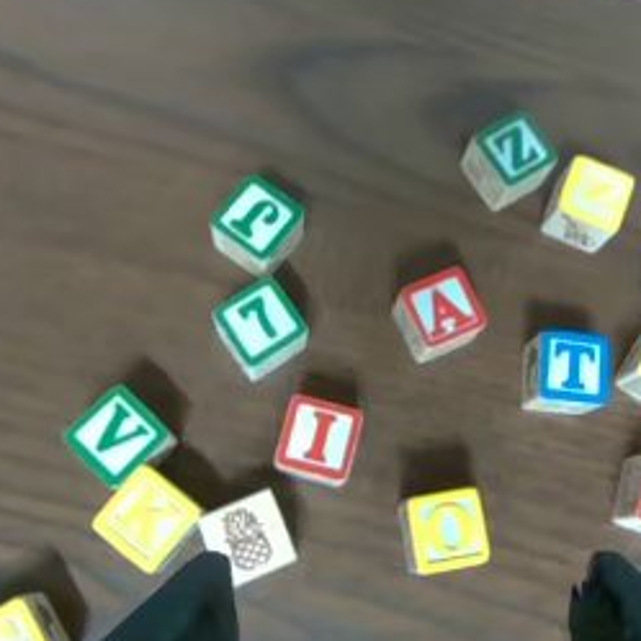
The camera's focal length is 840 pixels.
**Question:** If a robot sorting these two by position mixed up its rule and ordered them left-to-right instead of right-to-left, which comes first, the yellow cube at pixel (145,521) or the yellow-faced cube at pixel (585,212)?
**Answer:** the yellow cube

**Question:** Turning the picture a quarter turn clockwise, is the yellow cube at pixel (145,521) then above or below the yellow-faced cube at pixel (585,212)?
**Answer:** above

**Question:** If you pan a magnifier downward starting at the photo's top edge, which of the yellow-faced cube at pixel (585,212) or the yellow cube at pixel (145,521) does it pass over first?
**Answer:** the yellow-faced cube

